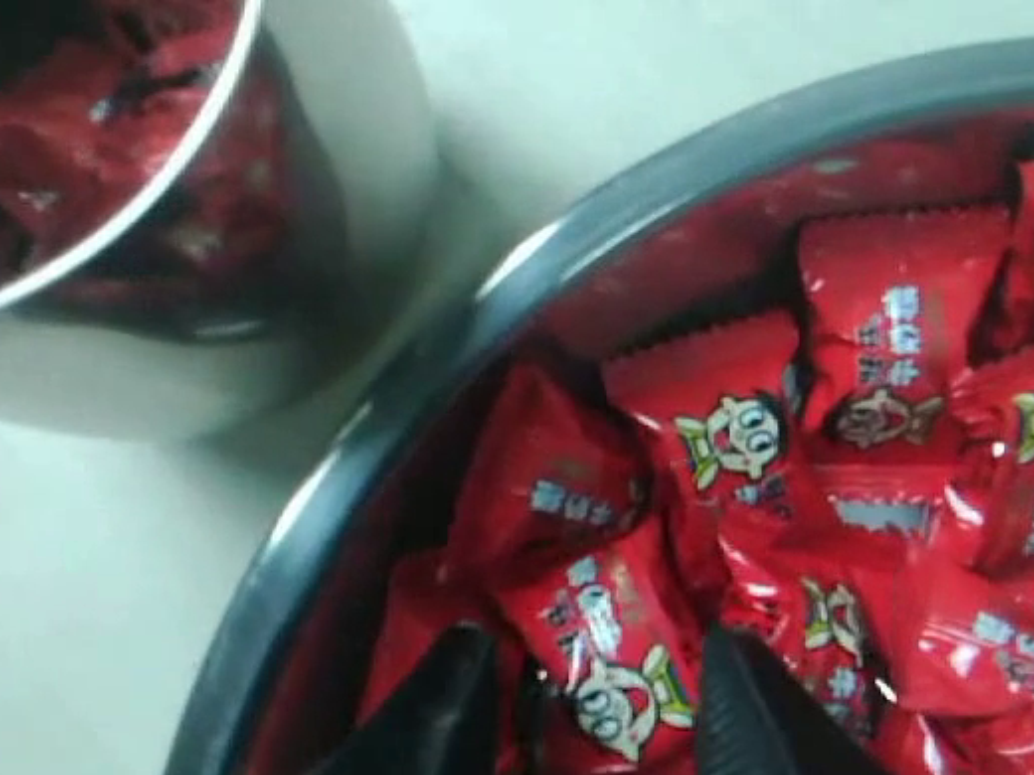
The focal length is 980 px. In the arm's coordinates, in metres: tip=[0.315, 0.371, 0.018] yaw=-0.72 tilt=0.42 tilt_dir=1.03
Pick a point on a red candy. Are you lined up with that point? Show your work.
Red candy: at (895, 283)
Where the gripper would land: (602, 687)
Gap right in the picture ≈ 0.038 m
Gap up in the picture ≈ 0.053 m
Picture right, in the arm's axes = (cos(yaw), sin(yaw)) = (cos(-0.72), sin(-0.72)) = (0.752, -0.659)
Picture up, in the arm's axes = (-sin(yaw), cos(yaw)) = (0.659, 0.752)
Move = gap right × picture right + gap up × picture up = 0.038 × (0.752, -0.659) + 0.053 × (0.659, 0.752) = (0.064, 0.015) m
Target = tip + move = (0.315, 0.371) + (0.064, 0.015) = (0.379, 0.386) m
Length of the move = √(0.064² + 0.015²) = 0.066 m
Lined up (within 0.02 m)? 0.066 ≥ 0.02, so no
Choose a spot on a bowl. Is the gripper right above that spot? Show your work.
Bowl: at (150, 356)
Where the gripper would land: (602, 687)
Gap right in the picture ≈ -0.045 m
Gap up in the picture ≈ 0.038 m
Picture right, in the arm's axes = (cos(yaw), sin(yaw)) = (cos(-0.72), sin(-0.72)) = (0.752, -0.659)
Picture up, in the arm's axes = (-sin(yaw), cos(yaw)) = (0.659, 0.752)
Move = gap right × picture right + gap up × picture up = -0.045 × (0.752, -0.659) + 0.038 × (0.659, 0.752) = (-0.009, 0.058) m
Target = tip + move = (0.315, 0.371) + (-0.009, 0.058) = (0.306, 0.429) m
Length of the move = √((-0.009)² + 0.058²) = 0.059 m
Lined up (within 0.02 m)? 0.059 ≥ 0.02, so no
